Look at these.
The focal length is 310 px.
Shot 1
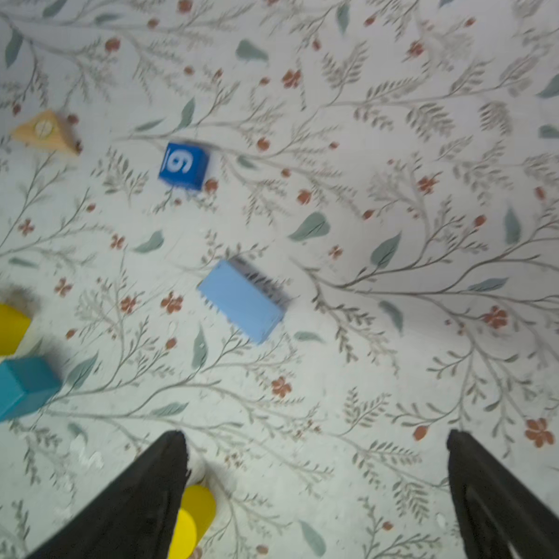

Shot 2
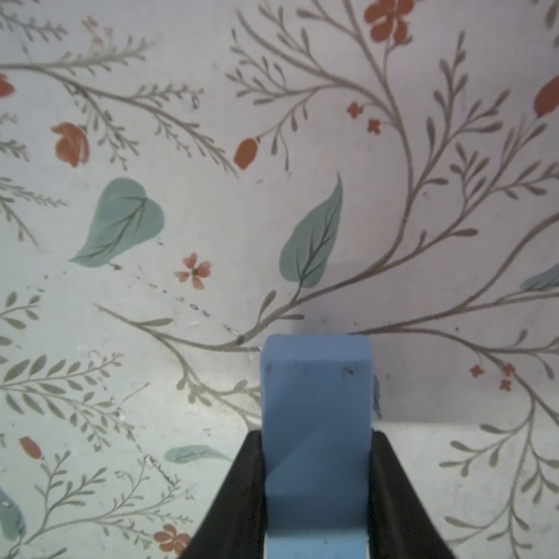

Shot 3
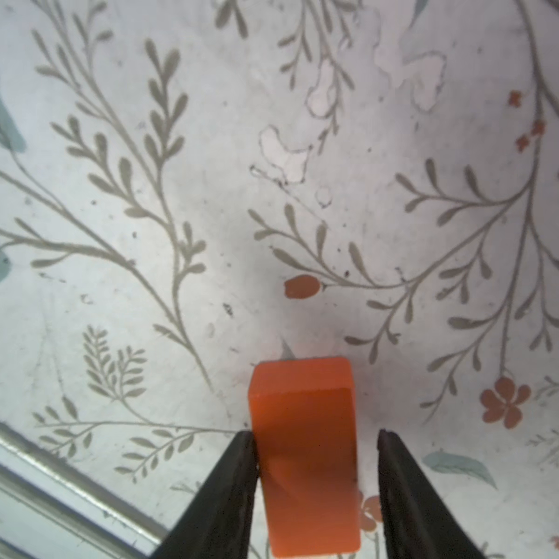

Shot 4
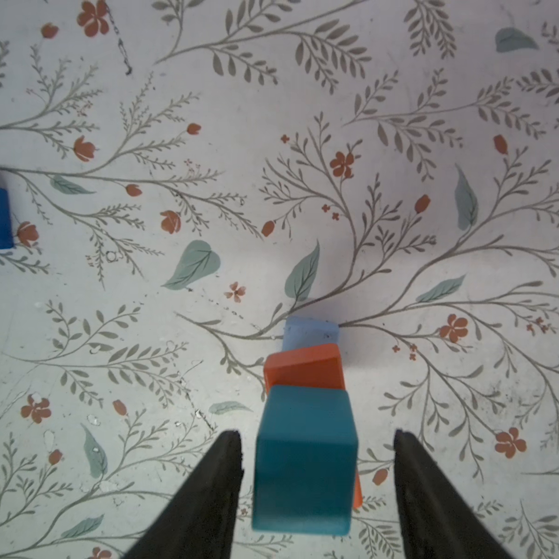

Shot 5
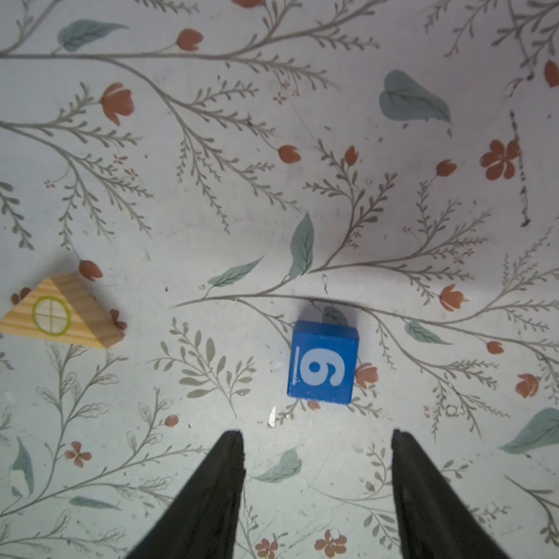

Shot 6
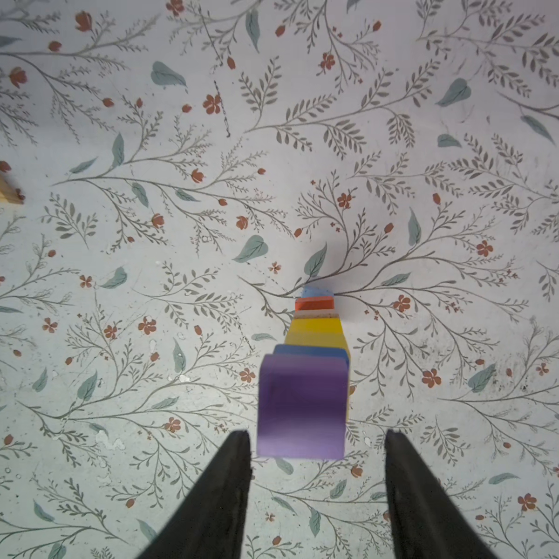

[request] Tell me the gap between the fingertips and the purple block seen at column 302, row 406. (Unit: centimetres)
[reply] 1.4 cm in a straight line.
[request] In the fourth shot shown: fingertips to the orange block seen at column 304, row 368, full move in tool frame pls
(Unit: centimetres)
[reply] You'd move 0.3 cm left, 0.6 cm up and 2.7 cm forward.
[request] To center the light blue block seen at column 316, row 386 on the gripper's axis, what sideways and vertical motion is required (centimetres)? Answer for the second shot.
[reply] Move the gripper 0.1 cm right and 2.9 cm up.
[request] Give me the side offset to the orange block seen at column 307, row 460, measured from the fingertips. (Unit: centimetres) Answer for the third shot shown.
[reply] Best guess: 0.2 cm left.
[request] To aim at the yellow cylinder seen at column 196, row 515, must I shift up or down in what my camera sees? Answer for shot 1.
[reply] Down in the wrist-cam view.
